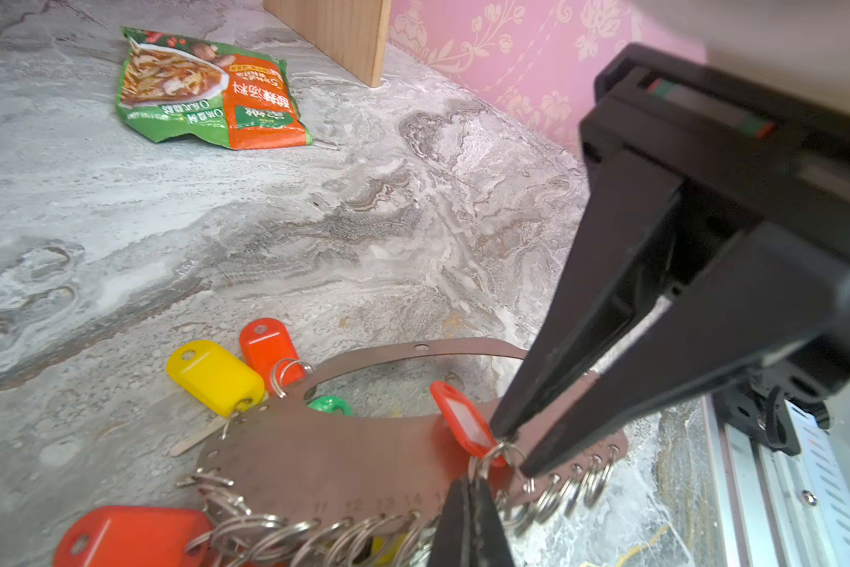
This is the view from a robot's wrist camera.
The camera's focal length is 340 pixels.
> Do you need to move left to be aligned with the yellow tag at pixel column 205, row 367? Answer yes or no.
Yes.
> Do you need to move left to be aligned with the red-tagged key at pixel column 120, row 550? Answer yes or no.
Yes.
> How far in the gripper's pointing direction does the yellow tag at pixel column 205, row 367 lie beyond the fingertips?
Approximately 7.1 cm.
